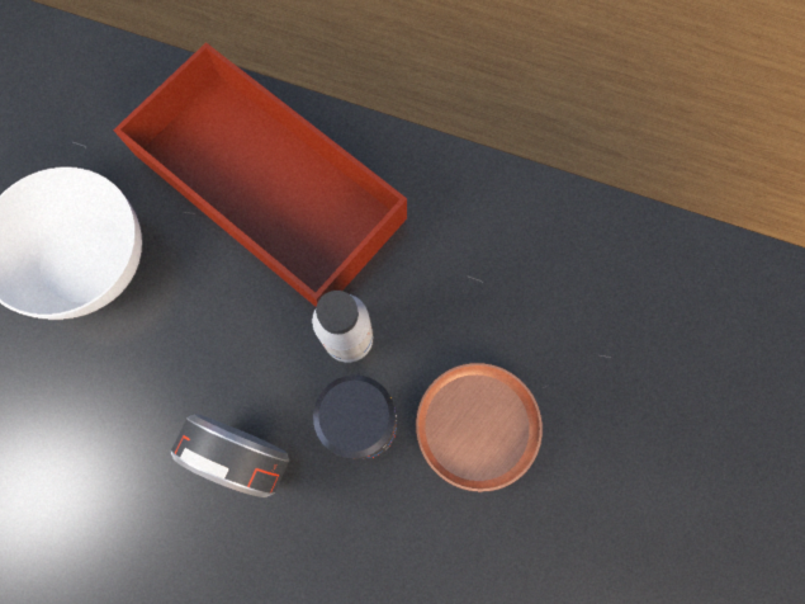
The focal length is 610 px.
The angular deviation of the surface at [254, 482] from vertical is 43 deg.
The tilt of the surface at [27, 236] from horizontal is 52 deg.
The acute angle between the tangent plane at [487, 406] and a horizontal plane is 0 deg.
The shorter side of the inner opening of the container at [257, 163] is 108 mm.
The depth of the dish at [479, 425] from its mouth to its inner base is 13 mm.
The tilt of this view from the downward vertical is 14 deg.
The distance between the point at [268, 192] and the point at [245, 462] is 254 mm.
